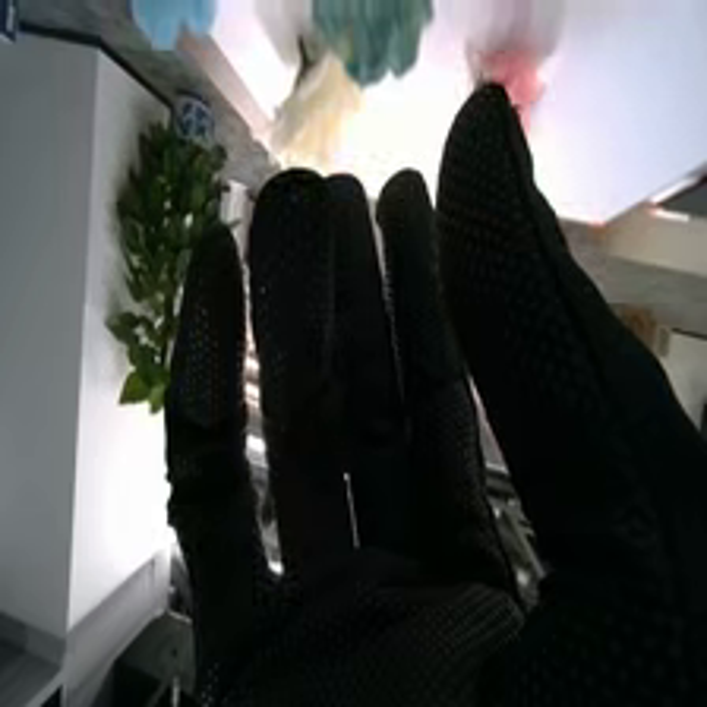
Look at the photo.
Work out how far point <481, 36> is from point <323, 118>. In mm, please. 87 millimetres.
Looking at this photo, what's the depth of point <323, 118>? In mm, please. 203 millimetres.
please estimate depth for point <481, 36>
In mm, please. 182 millimetres.
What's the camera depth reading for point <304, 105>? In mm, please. 204 millimetres.
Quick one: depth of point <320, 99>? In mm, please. 201 millimetres.
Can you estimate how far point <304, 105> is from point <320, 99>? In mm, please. 10 millimetres.
